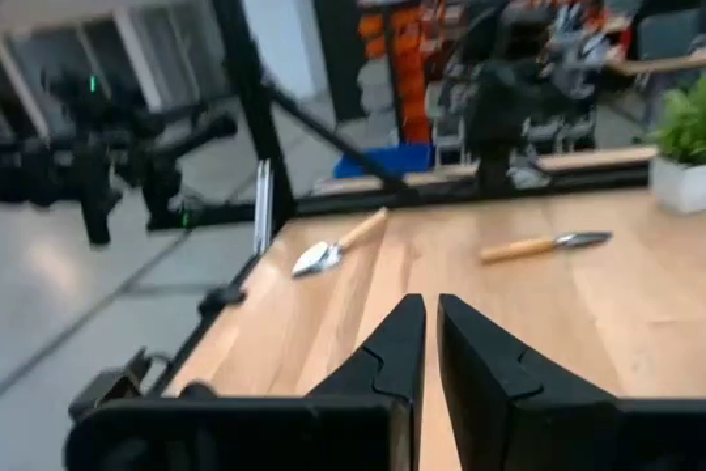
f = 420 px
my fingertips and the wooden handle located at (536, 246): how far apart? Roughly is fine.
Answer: 44 cm
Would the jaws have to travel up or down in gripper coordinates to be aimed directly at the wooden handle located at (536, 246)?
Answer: down
